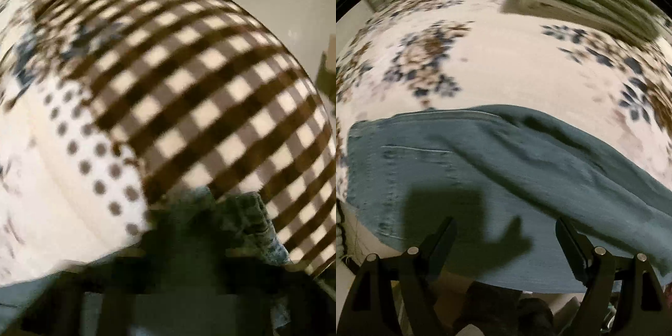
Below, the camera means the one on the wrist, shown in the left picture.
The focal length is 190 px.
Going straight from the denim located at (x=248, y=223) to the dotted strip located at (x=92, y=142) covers 137 millimeters.
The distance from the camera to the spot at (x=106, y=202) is 148 millimeters.
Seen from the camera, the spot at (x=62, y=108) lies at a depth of 155 millimeters.
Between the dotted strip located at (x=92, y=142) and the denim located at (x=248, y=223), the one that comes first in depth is the denim.
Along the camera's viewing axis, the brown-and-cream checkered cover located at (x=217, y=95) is 135 millimeters out.
